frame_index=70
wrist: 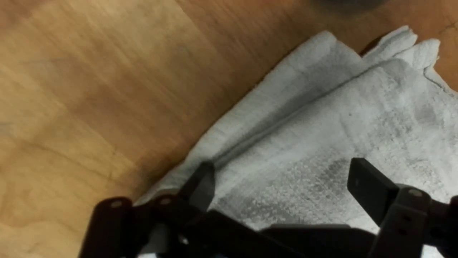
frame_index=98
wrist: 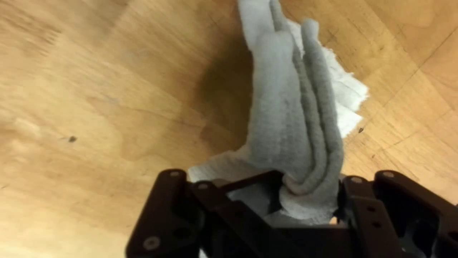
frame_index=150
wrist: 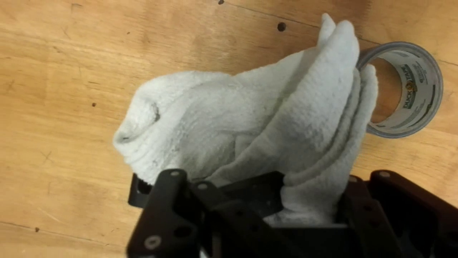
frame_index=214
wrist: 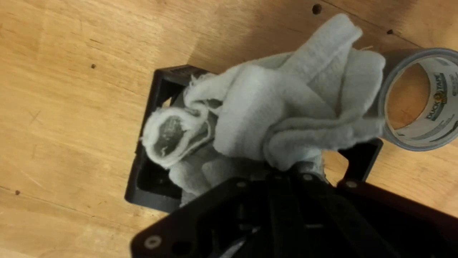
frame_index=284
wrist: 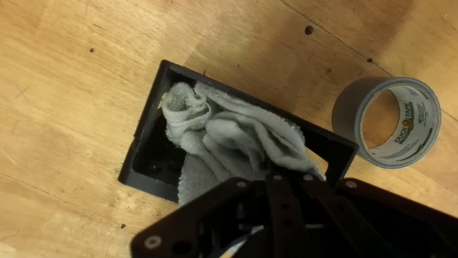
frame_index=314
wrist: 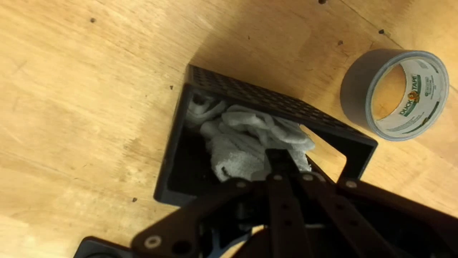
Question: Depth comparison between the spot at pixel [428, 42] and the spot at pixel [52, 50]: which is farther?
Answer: the spot at pixel [428, 42]

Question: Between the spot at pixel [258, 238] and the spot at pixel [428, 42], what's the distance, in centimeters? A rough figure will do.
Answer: 33 cm

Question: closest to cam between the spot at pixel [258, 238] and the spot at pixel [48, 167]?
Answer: the spot at pixel [258, 238]

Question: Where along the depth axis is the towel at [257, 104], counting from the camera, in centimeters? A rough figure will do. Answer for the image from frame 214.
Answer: 13 cm

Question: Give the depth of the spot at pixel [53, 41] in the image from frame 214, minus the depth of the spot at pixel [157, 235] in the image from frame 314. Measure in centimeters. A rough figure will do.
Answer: 17 cm

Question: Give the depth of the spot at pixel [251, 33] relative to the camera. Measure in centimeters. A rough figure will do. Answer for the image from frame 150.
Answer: 29 cm

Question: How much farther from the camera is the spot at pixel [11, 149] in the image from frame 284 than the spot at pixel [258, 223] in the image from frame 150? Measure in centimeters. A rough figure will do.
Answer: 19 cm

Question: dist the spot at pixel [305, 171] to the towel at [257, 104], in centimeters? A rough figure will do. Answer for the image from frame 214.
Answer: 4 cm

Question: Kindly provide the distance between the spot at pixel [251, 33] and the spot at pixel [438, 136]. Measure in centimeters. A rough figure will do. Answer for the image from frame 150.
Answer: 25 cm

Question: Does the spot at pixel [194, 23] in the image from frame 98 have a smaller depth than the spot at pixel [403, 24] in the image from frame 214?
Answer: yes

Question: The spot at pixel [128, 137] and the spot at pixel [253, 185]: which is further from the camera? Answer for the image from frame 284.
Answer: the spot at pixel [128, 137]

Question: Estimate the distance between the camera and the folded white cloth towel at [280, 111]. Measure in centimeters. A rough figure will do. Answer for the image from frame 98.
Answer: 13 cm

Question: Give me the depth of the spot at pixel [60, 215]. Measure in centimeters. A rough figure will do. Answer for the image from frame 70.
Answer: 15 cm

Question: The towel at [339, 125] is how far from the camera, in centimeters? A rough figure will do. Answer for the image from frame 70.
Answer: 16 cm

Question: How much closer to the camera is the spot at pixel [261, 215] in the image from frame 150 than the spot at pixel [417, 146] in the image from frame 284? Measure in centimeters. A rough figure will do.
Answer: 15 cm

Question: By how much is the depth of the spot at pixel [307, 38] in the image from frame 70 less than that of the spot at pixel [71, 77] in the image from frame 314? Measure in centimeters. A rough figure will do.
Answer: 11 cm

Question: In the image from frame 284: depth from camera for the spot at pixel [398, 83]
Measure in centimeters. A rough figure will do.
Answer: 25 cm

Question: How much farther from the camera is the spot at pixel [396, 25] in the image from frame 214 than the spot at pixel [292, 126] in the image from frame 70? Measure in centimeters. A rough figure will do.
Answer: 11 cm

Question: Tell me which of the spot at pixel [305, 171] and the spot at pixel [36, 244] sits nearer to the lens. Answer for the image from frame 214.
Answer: the spot at pixel [305, 171]

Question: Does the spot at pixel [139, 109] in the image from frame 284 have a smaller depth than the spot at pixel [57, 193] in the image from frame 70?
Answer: no

